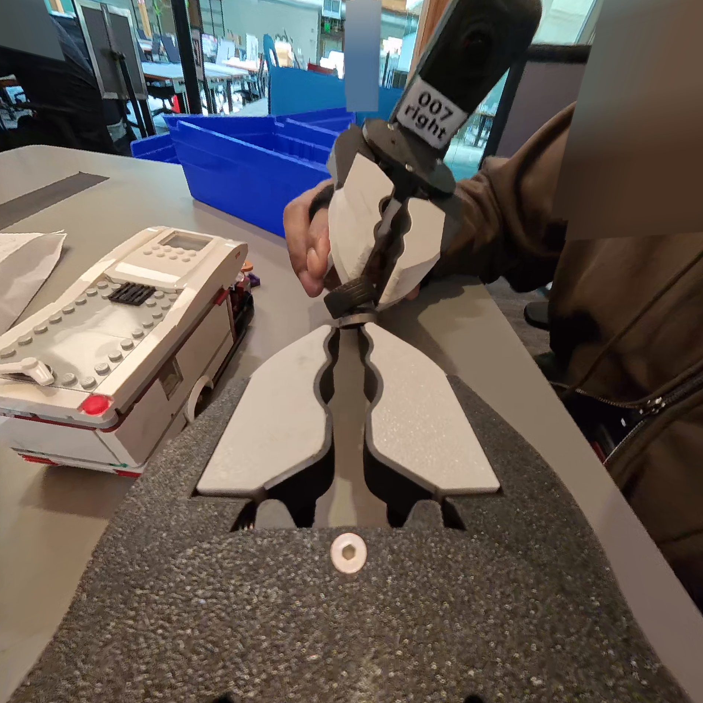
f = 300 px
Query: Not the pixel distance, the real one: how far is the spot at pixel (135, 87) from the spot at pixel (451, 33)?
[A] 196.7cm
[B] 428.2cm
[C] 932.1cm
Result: A
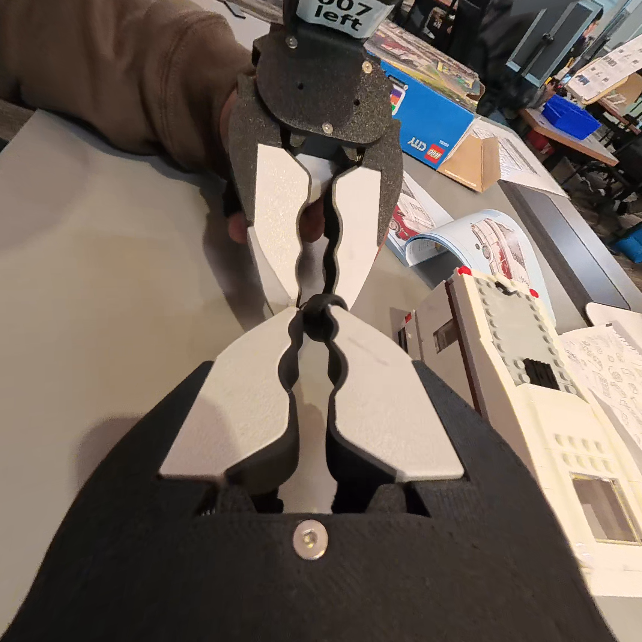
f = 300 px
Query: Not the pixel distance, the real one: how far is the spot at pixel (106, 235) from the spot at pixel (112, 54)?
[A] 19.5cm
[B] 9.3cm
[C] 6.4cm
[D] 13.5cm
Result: D
